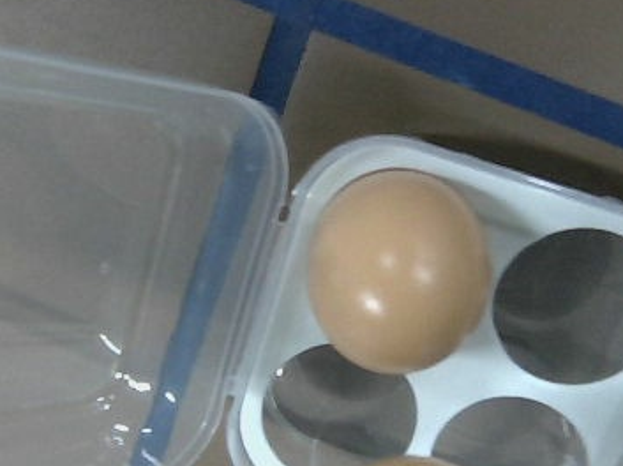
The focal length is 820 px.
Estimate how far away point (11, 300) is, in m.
0.237
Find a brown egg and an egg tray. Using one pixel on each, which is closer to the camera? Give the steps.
Brown egg: at (397, 249), depth ≈ 17.1 cm
Egg tray: at (546, 403), depth ≈ 20.6 cm
Compare the depths: 17.1 < 20.6
Closer to the camera: brown egg
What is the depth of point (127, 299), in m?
0.235
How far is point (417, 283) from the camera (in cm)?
17.0
